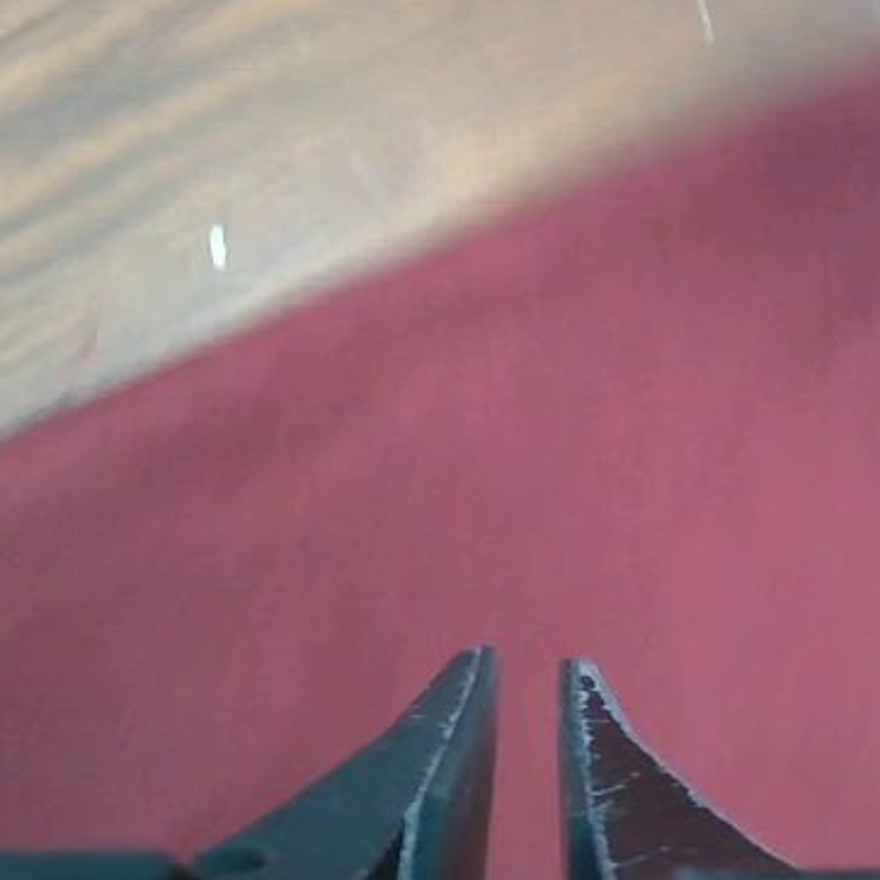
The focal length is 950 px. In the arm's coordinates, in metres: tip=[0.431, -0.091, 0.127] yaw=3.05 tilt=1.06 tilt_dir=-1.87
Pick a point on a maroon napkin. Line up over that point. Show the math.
Maroon napkin: at (786, 423)
Where the gripper would land: (393, 685)
Gap right in the picture ≈ 0.124 m
Gap up in the picture ≈ 0.086 m
Picture right, in the arm's axes = (cos(yaw), sin(yaw)) = (cos(3.05), sin(3.05)) = (-0.996, 0.091)
Picture up, in the arm's axes = (-sin(yaw), cos(yaw)) = (-0.091, -0.996)
Move = gap right × picture right + gap up × picture up = 0.124 × (-0.996, 0.091) + 0.086 × (-0.091, -0.996) = (-0.131, -0.074) m
New position = tip + move = (0.431, -0.091) + (-0.131, -0.074) = (0.300, -0.165) m
Length of the move = √((-0.131)² + (-0.074)²) = 0.150 m
Lined up already (within 0.02 m)? 0.150 ≥ 0.02, so no
